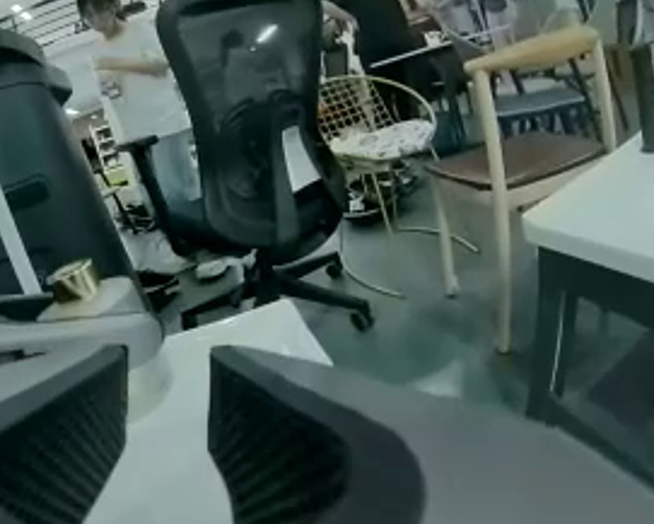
Compare the depth of the spot at x=418, y=348 and the spot at x=384, y=307. Which is farther? the spot at x=384, y=307
Compare the depth of the spot at x=15, y=254 and the spot at x=20, y=336. Which is farther? the spot at x=15, y=254
Compare the depth of the spot at x=189, y=426 and the spot at x=174, y=324. Which is farther? the spot at x=174, y=324
Estimate how far from the lens the spot at x=507, y=228 is. I need it in mm. Roughly is fine. 850 millimetres
If you measured straight from the spot at x=20, y=336 to the spot at x=507, y=228 with a ruler, what would you get? I need it in mm. Roughly is fine. 904 millimetres
